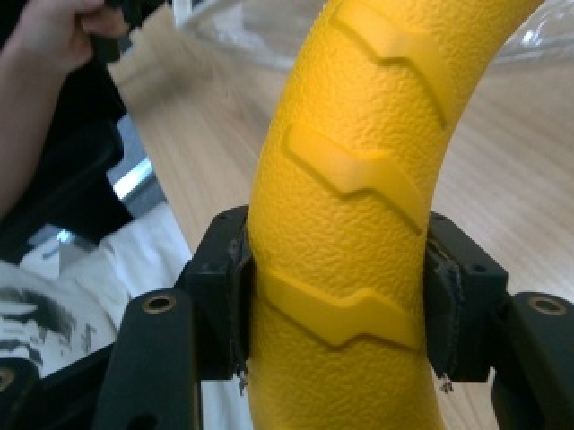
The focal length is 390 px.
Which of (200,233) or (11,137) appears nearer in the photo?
(200,233)

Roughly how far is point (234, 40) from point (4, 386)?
422 millimetres

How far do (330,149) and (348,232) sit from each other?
0.049 feet

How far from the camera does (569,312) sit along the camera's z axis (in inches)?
2.58

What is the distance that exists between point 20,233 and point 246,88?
0.355 meters

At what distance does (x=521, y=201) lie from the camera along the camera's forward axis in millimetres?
217

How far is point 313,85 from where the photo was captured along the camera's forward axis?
0.235 ft

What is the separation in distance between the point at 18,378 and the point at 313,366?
46 mm

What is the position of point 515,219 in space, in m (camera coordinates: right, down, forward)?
(0.128, 0.003, 0.215)

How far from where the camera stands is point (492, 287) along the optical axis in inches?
2.77

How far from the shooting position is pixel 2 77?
409 millimetres

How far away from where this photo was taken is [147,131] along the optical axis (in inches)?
16.36

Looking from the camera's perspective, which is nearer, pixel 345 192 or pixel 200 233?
pixel 345 192

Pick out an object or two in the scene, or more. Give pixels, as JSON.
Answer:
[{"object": "ring", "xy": [347, 235]}]

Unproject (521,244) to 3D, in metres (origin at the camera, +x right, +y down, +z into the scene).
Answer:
(0.127, 0.016, 0.208)

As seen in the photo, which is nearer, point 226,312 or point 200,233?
point 226,312

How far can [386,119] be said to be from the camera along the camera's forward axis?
0.220 feet

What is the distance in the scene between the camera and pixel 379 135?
2.64 inches
